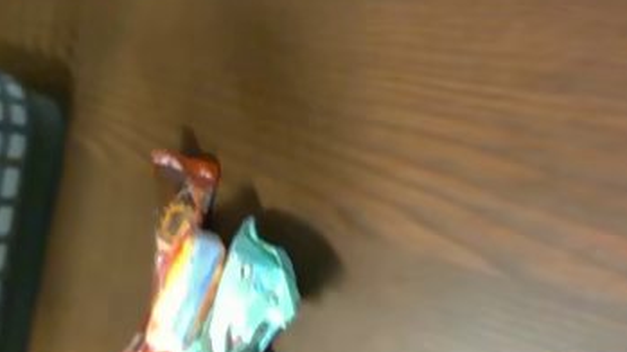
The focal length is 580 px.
If I'm looking through this camera, how far away is pixel 153,110, in centimeters? Roughly is fine. Digits only.
Answer: 46
If I'm looking through this camera, how far away is pixel 151,225, in centimeters? Roughly is fine. Digits only.
Answer: 45
If I'm looking through this camera, how far away is pixel 369,325, in centimeters? Roughly is fine. Digits only.
Answer: 33
If I'm looking through this camera, how far away is pixel 324,99, in centimeters? Roughly is fine. Digits only.
Answer: 36
If I'm looking through this camera, how far away is pixel 556,275, in centimeters? Roughly is fine. Digits only.
Answer: 28
If I'm looking through this camera, how far away is pixel 20,54, in centimeters? Roughly is fine. Digits only.
Answer: 60
What's the depth to pixel 79,237, in centimeters? Roughly is fine. Digits only.
Answer: 51
